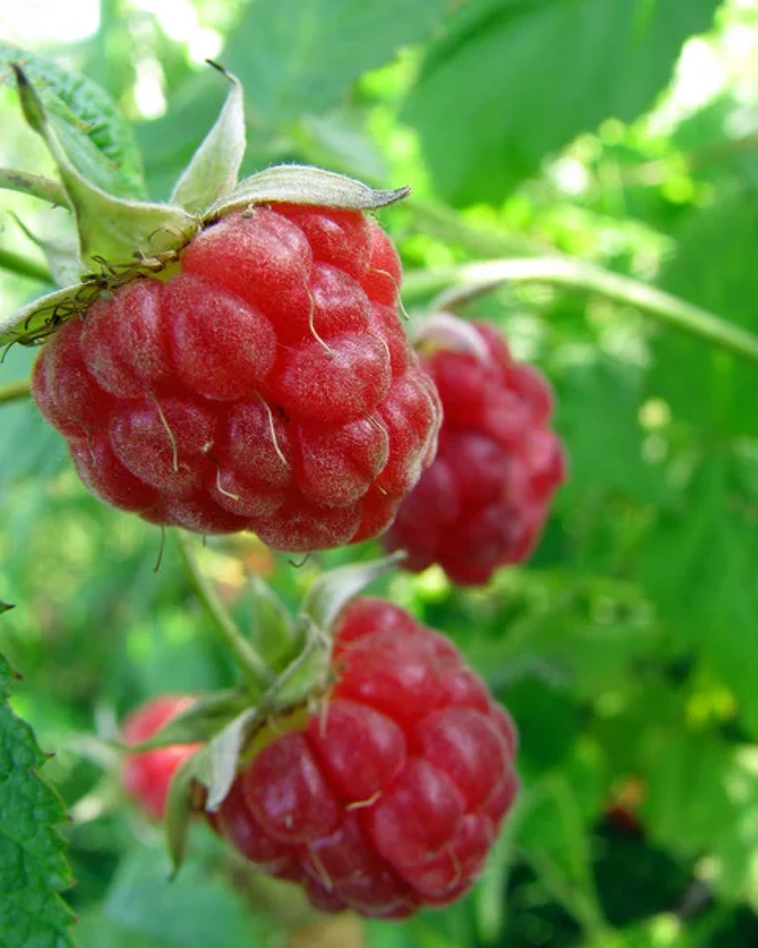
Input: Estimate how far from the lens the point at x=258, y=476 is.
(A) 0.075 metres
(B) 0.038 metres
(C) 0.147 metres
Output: (A)
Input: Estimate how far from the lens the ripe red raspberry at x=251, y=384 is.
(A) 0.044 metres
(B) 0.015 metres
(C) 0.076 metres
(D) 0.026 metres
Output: (C)
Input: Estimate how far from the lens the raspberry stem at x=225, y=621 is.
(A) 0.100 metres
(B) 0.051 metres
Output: (A)
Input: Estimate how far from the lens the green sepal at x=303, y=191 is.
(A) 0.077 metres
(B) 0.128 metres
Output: (A)
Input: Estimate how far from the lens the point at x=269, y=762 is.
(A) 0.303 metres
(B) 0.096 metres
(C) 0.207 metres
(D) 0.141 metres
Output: (B)
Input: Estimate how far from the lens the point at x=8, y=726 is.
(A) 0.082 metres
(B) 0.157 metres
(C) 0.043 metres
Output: (A)
